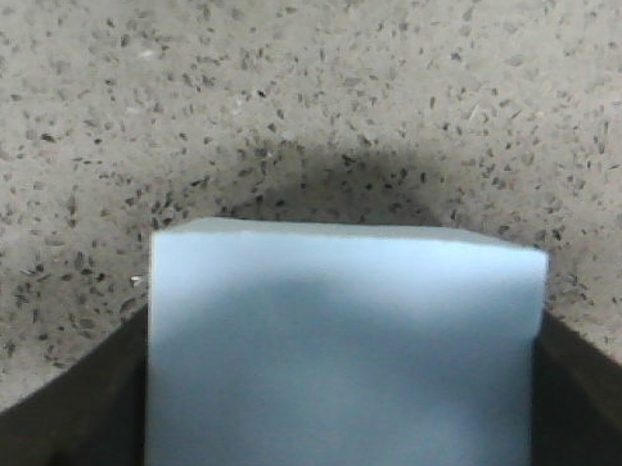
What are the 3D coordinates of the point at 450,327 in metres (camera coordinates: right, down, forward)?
(0.021, 0.015, 0.097)

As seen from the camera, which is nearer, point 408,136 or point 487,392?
point 487,392

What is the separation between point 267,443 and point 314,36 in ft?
0.321

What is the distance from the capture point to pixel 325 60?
0.504 feet

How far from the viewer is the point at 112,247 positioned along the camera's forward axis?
152 millimetres

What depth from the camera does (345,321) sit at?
0.314 ft

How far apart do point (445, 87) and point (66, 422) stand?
0.117 metres

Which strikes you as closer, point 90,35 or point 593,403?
point 593,403

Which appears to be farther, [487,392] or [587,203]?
[587,203]

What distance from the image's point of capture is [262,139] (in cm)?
15.4

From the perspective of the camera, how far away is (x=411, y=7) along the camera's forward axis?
0.155m

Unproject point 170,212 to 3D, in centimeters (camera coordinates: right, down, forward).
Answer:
(-3.4, -0.5, 15.3)

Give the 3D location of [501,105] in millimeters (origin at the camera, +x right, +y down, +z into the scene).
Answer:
(49, -32, 158)

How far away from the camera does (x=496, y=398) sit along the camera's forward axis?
99 millimetres

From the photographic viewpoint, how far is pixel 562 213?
0.528 feet

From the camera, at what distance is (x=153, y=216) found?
15.2 centimetres

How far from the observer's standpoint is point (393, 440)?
9.8 centimetres

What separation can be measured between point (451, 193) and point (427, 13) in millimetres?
46

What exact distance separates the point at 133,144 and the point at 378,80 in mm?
62

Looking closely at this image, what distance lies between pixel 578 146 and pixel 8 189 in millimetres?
140

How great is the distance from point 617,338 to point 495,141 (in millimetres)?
61
